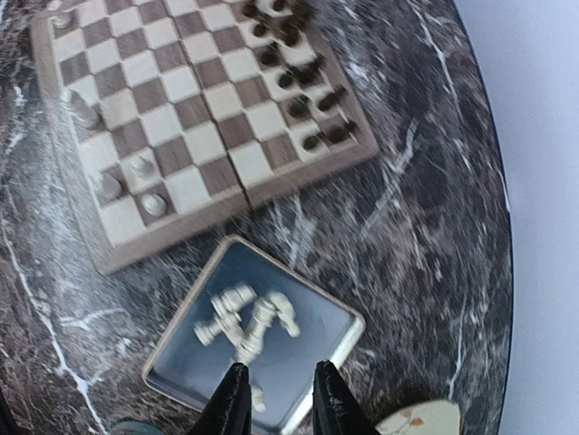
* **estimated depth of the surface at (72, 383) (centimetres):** 23.2
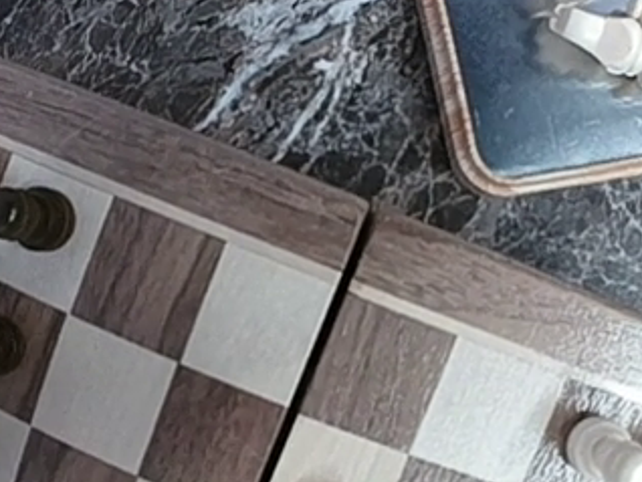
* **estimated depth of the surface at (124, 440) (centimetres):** 15.8
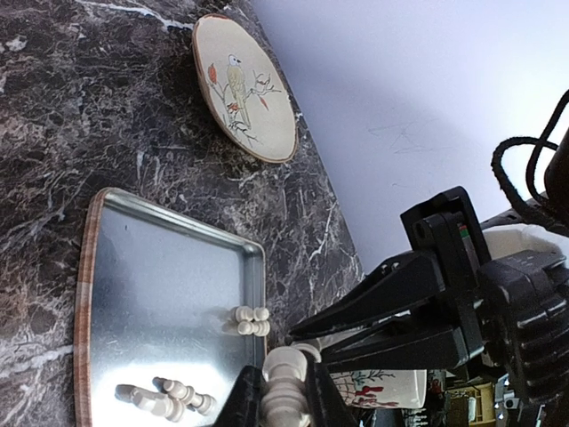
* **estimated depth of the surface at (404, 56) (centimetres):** 48.6
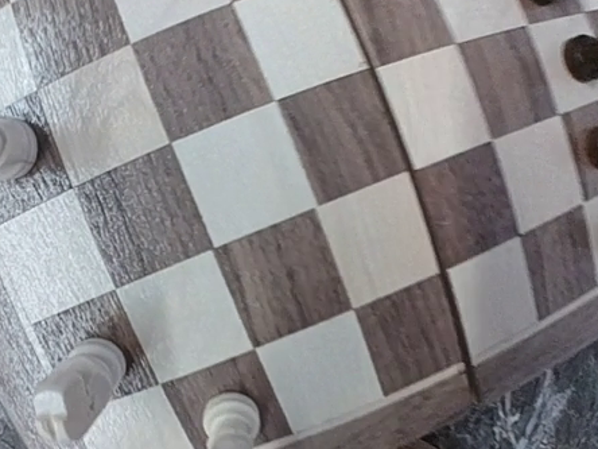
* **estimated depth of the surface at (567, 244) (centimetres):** 13.7
